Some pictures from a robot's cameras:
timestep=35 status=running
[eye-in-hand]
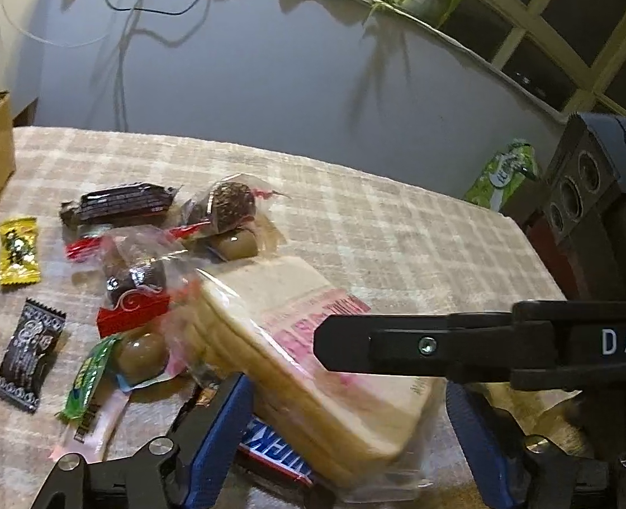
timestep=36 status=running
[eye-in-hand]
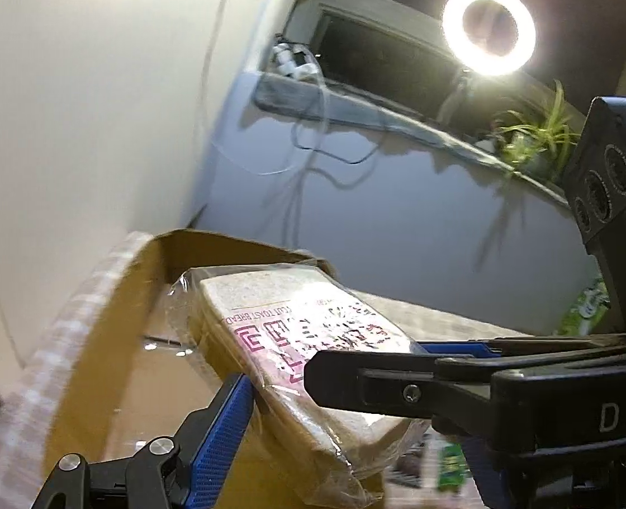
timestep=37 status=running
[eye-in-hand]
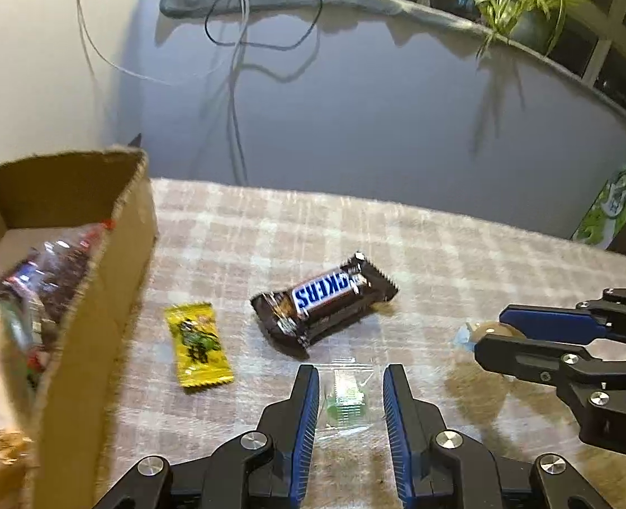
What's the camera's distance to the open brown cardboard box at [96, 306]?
4.9 in.
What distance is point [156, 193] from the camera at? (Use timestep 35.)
7.7 in.
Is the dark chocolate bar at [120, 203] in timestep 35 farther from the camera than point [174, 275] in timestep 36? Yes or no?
No.
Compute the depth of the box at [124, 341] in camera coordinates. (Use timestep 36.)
8.8 in.
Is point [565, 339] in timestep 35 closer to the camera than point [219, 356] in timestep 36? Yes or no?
Yes.
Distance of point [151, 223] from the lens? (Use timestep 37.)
8.4 in.
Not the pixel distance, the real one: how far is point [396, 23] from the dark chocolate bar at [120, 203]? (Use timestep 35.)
25.6 in.
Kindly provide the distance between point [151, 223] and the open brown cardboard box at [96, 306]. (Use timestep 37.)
3.9 in.
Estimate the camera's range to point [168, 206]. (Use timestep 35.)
8.0 in.
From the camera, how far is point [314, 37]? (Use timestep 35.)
22.8 in.
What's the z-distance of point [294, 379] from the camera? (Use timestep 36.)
4.5 in.
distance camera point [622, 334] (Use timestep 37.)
4.7 in.
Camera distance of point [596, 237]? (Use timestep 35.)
4.1 in.
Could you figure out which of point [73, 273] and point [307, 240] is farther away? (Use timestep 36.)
Point [307, 240].
